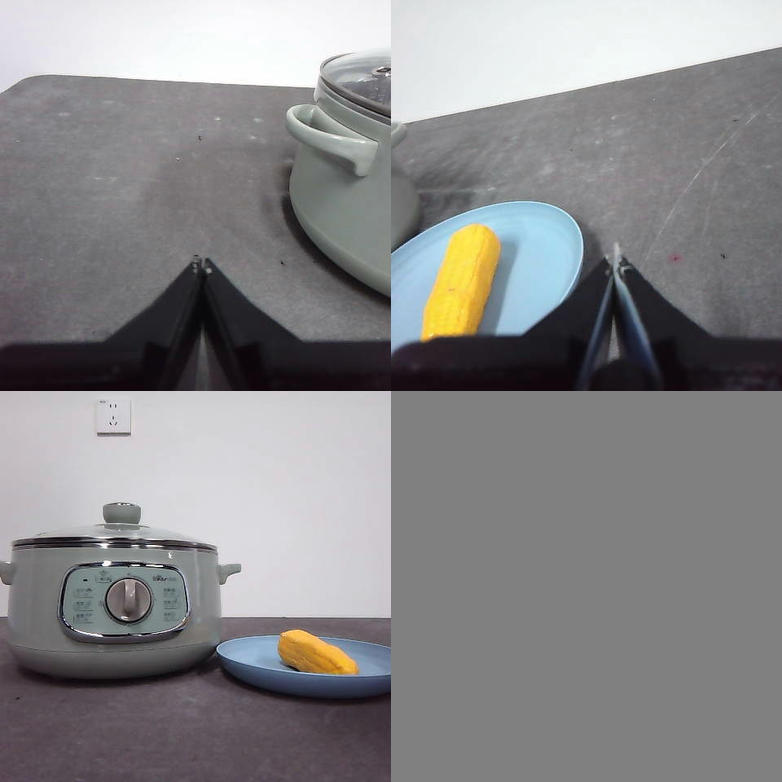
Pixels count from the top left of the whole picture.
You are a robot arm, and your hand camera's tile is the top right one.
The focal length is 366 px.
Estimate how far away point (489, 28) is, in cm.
70.8
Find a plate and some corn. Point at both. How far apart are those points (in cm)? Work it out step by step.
Plate: pixel (547, 244), depth ≈ 34.0 cm
Corn: pixel (462, 281), depth ≈ 27.2 cm
Difference across the image ≈ 5.3 cm
Depth difference = 34.0 − 27.2 = 6.8 cm
Total distance = √(difference across the image² + depth difference²) = √(5.3² + 6.8²) = 8.6 cm
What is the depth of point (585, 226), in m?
0.359
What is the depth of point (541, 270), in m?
0.313
